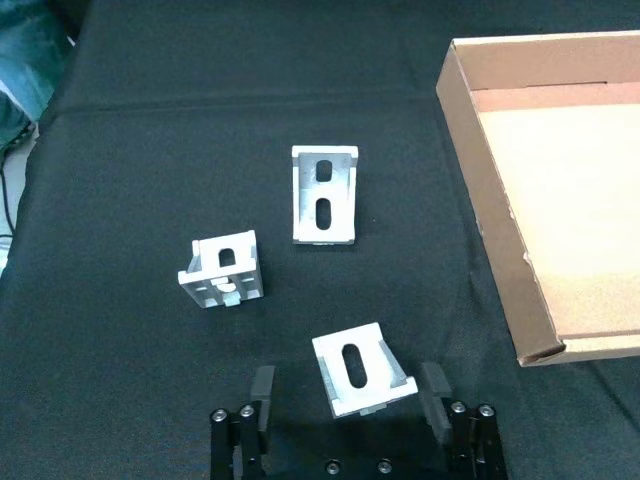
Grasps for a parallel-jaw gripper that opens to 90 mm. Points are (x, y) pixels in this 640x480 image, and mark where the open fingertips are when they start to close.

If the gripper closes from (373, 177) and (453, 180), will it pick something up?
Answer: No

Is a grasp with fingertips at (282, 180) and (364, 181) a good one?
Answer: Yes

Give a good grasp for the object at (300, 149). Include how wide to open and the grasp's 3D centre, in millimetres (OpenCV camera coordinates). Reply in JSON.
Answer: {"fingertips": [[275, 200], [371, 201]], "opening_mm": 56, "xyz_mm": [3, -23, 230]}

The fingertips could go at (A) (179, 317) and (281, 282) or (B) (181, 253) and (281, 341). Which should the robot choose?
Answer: A

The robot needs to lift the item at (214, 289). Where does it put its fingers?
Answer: [[153, 314], [300, 273]]

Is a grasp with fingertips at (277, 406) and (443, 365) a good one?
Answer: Yes

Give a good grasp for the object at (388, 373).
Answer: [[300, 393], [418, 363]]

